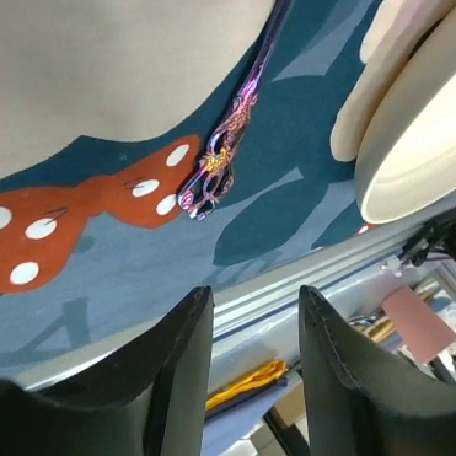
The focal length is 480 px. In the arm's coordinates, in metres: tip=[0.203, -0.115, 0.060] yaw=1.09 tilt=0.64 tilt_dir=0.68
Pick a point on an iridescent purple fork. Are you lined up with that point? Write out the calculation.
Iridescent purple fork: pixel (210, 183)
Where the gripper would land if it went straight down: (176, 186)
Offset right in the image ≈ 0.012 m
Offset up in the image ≈ -0.008 m
Image right, in the arm's axes = (cos(yaw), sin(yaw)) = (cos(1.09), sin(1.09)) = (0.462, 0.887)
Image up, in the arm's axes = (-sin(yaw), cos(yaw)) = (-0.887, 0.462)
Move = offset right * image right + offset up * image up = 0.012 * (0.462, 0.887) + (-0.008) * (-0.887, 0.462) = (0.013, 0.007) m
New position = tip + move = (0.203, -0.115) + (0.013, 0.007) = (0.216, -0.108) m
Length of the move = sqrt(0.013^2 + 0.007^2) = 0.015 m
Lined up (within 0.02 m)? 0.015 < 0.02, so yes
